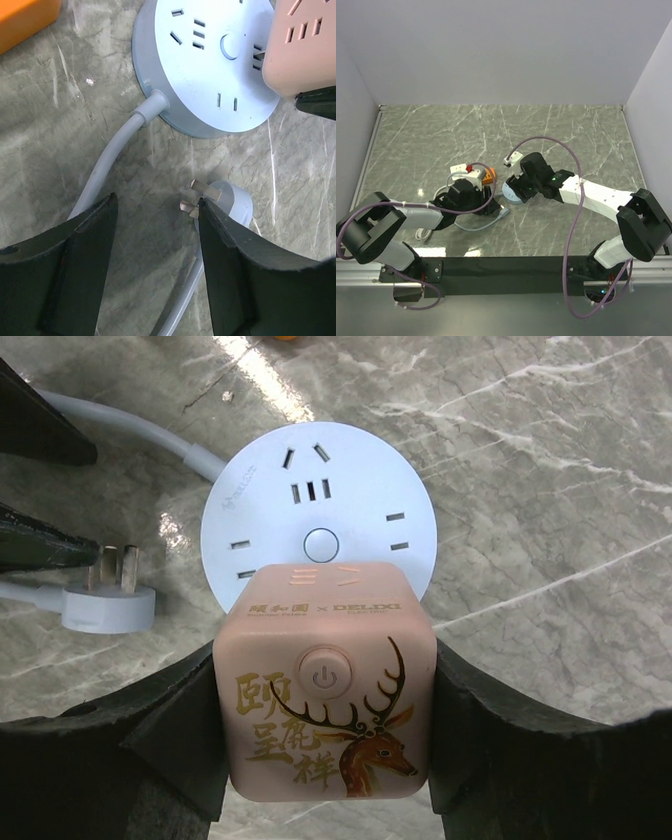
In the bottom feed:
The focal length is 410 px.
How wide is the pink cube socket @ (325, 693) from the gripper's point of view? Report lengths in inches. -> 2.1
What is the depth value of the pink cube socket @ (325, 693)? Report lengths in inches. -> 4.1
